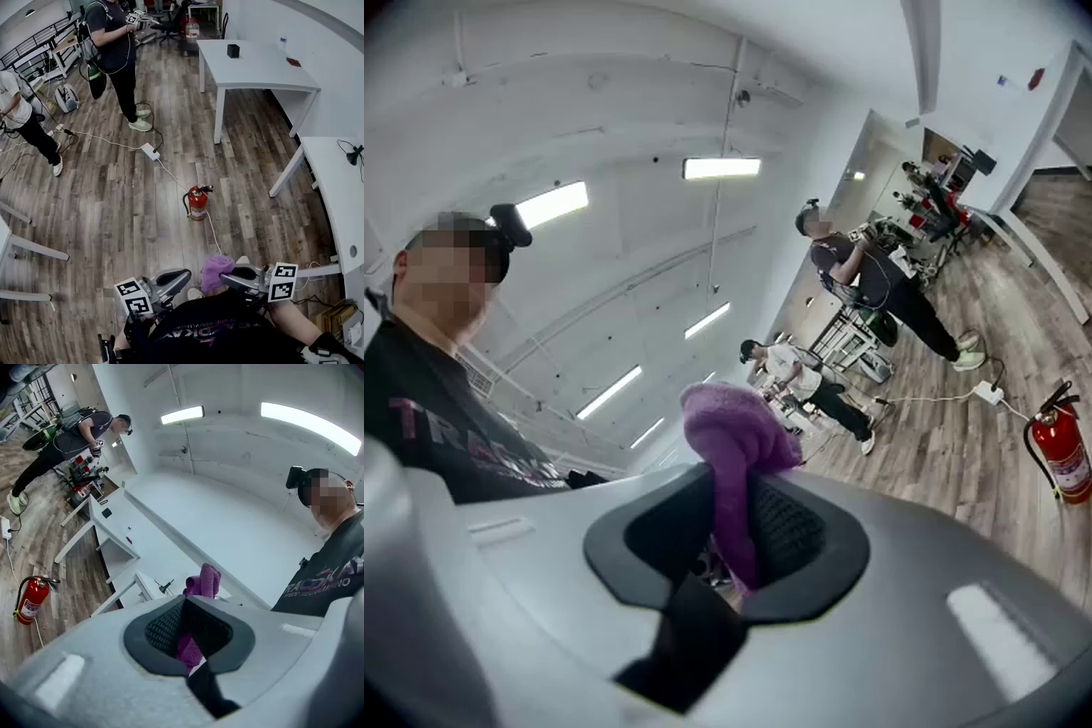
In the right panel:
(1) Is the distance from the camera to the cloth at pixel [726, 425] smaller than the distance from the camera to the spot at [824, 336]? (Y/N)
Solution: Y.
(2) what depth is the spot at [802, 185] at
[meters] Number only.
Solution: 2.753
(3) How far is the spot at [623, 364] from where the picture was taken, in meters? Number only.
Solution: 3.940
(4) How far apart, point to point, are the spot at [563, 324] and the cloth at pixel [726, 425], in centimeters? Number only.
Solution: 292.4
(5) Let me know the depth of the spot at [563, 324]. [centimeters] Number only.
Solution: 221.3
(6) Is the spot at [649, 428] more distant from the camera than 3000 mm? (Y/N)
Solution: Y.
